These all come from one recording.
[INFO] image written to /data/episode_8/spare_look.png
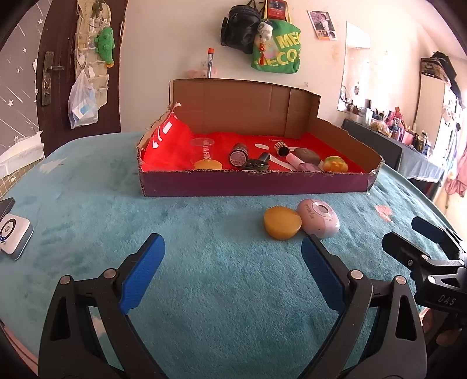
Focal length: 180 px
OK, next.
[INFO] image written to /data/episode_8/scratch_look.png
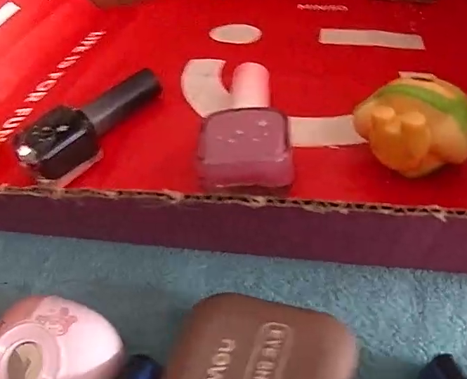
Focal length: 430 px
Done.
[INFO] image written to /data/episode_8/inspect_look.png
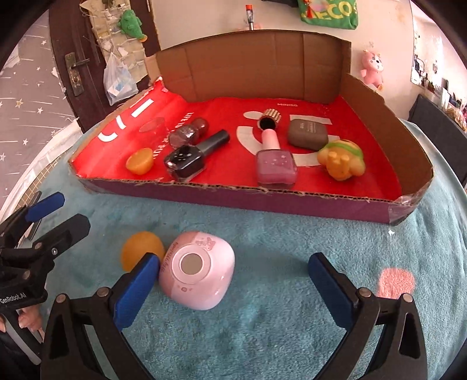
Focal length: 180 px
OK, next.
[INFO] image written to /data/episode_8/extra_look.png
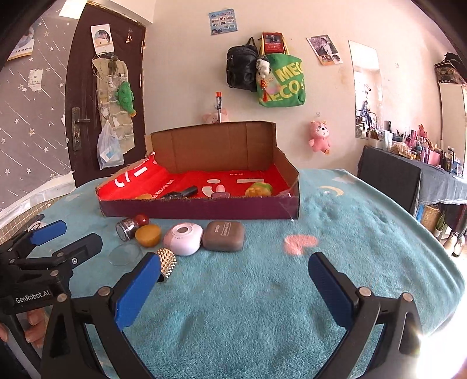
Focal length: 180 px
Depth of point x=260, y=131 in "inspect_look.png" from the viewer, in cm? 21.5 centimetres
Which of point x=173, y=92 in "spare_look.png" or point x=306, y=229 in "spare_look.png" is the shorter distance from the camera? Point x=306, y=229 in "spare_look.png"
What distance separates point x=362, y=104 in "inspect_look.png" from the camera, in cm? 16.2 centimetres
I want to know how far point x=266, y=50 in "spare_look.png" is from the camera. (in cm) 84.9 centimetres
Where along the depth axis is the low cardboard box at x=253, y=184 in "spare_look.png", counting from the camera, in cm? 20.5 centimetres
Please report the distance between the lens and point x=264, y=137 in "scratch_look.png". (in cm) 15.5 centimetres
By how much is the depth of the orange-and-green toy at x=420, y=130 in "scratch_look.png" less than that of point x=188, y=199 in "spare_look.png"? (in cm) 7.2 centimetres
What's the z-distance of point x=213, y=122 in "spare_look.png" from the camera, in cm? 40.9 centimetres
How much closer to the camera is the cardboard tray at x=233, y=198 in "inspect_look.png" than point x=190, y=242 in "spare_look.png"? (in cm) 2.6 centimetres
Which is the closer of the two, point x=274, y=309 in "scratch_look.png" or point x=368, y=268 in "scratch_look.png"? Point x=274, y=309 in "scratch_look.png"
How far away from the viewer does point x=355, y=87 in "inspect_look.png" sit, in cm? 16.8 centimetres
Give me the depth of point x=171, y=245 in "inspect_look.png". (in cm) 11.1 centimetres
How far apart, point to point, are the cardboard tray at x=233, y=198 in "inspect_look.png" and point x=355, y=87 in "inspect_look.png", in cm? 23.7 centimetres
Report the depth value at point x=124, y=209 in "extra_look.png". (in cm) 27.1 centimetres
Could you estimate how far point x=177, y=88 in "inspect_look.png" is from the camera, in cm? 30.2 centimetres
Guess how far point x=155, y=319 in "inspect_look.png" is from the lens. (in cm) 9.7 centimetres
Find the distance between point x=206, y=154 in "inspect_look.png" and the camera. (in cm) 17.8 centimetres
